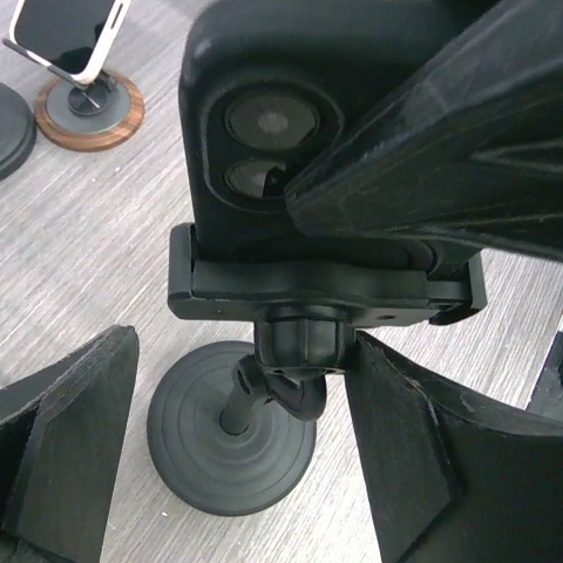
Input: Is the phone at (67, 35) closer to the right or left edge of the photo?
Output: Left
Input: As the wrist camera sees it, which direction, right or left, takes the gripper away from contact with the phone?
Output: Right
